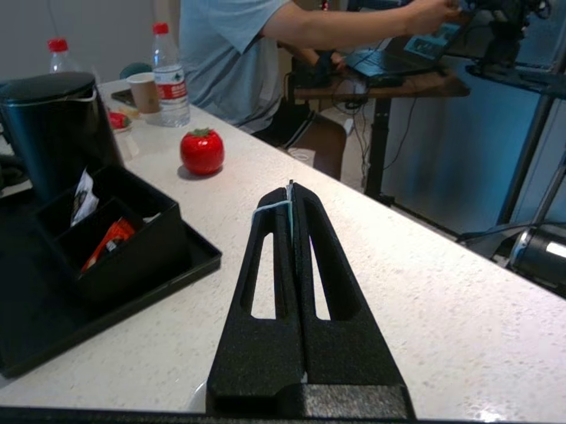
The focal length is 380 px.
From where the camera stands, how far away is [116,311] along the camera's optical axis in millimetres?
377

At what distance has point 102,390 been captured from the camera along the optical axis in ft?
1.064

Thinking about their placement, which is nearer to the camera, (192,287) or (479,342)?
(479,342)

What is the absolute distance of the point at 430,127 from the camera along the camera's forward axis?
5.433 feet

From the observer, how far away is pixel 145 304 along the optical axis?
398mm

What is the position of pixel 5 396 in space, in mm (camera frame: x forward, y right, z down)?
(322, -247, 164)

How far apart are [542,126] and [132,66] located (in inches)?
58.71

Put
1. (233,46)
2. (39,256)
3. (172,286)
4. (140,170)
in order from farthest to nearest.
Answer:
(233,46) > (140,170) > (39,256) > (172,286)

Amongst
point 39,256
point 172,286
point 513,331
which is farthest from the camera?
point 39,256

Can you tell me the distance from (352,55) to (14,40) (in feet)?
5.207

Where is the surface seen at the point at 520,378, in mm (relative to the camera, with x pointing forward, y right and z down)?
(324, 195, 137)

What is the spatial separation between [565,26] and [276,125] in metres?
0.933

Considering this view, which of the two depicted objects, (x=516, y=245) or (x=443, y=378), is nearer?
(x=443, y=378)

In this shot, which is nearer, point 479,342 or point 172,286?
point 479,342

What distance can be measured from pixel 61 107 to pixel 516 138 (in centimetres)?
145.9

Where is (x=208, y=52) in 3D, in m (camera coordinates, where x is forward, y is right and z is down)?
(1.179, -0.233, -0.497)

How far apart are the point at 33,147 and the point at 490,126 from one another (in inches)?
58.49

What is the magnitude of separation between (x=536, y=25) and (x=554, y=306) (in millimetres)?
1182

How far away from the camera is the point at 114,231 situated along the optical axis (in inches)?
16.79

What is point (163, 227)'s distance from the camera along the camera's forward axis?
15.75 inches

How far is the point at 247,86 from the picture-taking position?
1232 millimetres

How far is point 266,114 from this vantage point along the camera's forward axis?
134.3 centimetres

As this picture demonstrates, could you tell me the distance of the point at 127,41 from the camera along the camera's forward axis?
205.5 cm
